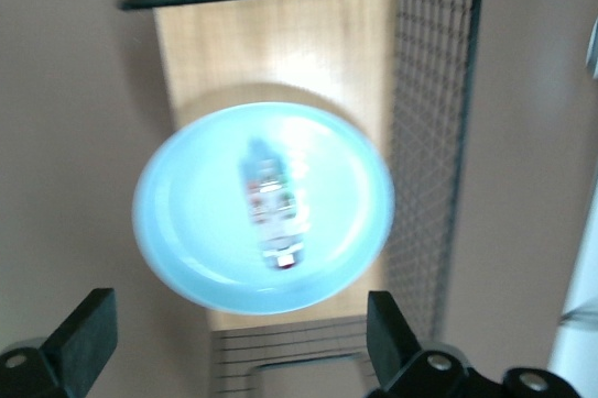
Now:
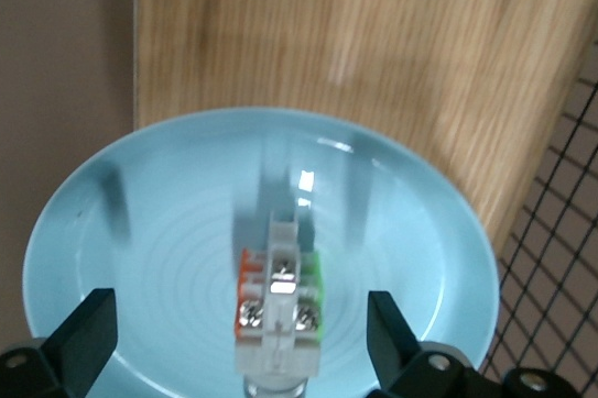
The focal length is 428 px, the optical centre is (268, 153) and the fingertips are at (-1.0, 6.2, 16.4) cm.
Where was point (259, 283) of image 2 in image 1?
[258, 192]
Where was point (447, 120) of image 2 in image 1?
[337, 89]
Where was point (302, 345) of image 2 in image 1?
[290, 217]
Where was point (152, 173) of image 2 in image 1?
[191, 151]
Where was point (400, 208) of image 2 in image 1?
[326, 142]
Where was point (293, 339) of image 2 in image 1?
[284, 214]
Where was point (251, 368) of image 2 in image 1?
[264, 236]
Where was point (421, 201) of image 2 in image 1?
[335, 134]
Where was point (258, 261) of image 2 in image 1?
[256, 183]
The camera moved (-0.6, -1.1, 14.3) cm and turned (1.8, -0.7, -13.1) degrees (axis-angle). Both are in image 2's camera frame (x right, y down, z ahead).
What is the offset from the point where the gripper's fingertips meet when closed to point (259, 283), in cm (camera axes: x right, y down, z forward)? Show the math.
In image 1: (258, 192)
Lens distortion: small
Without the rotation = (258, 192) rotated by (-1.8, 0.7, 13.1) degrees = (253, 203)
Shift in y = 203 - 283 = -80 px
Pixels from centre = 203 - 153 = 50 px
Depth = (focal length · move down - pixels from centre · move ahead) / shift = (428 · (-1.1) - 50 · 14.3) / (-80) = (-470.8 - 715) / (-80) = -1185.8 / (-80) = 14.8 cm
Right of the camera = (x - centre x) · depth / focal length = (259 - 268) · 14.8 / 428 = -0.3 cm
Down from the camera = (y - centre y) · depth / focal length = (283 - 153) · 14.8 / 428 = 4.5 cm
Offset = (right, down, depth) - fingertips = (-0.3, 4.5, 14.8) - (-1.0, 6.2, 16.4) = (0.7, -1.7, -1.6) cm
If I closed now, would that point be between the fingertips? maybe
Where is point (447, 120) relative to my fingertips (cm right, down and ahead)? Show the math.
In image 1: (337, 89)
Lens distortion: small
Without the rotation = (337, 89) rotated by (-1.8, 0.7, 13.1) degrees = (353, 120)
Shift in x = 353 - 447 = -94 px
Pixels from centre = 353 - 268 = 85 px
Depth = (focal length · move right - pixels from centre · move ahead) / shift = (428 · (-0.6) - 85 · 14.3) / (-94) = (-256.8 - 1215.5) / (-94) = -1472.3 / (-94) = 15.7 cm
Right of the camera = (x - centre x) · depth / focal length = (447 - 268) · 15.7 / 428 = 6.6 cm
Down from the camera = (y - centre y) · depth / focal length = (120 - 153) · 15.7 / 428 = -1.2 cm
Offset = (right, down, depth) - fingertips = (6.6, -1.2, 15.7) - (-1.0, 6.2, 16.4) = (7.6, -7.4, -0.7) cm
If I closed now, would that point be between the fingertips? no
